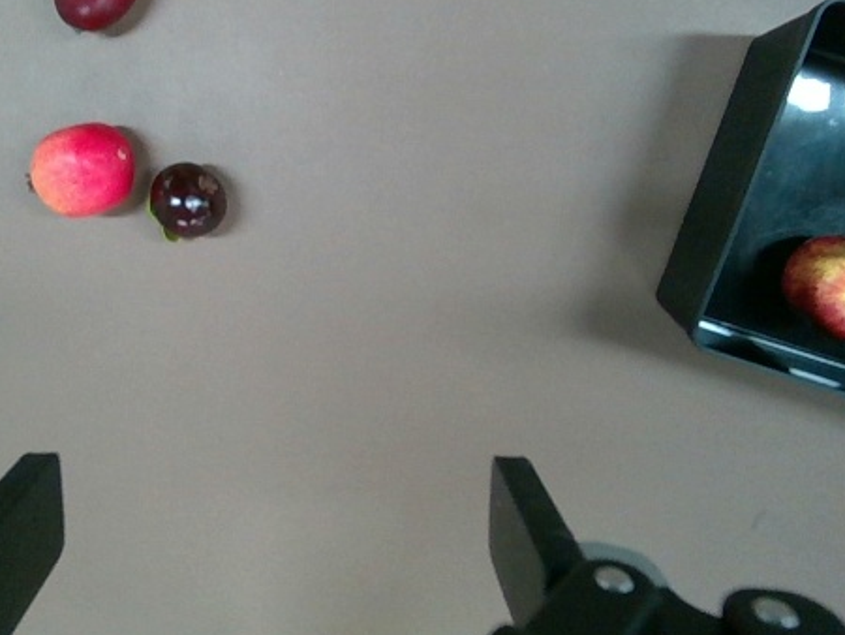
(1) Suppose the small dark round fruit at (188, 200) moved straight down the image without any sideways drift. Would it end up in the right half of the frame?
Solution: no
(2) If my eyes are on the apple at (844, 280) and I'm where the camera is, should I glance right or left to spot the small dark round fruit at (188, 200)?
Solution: left
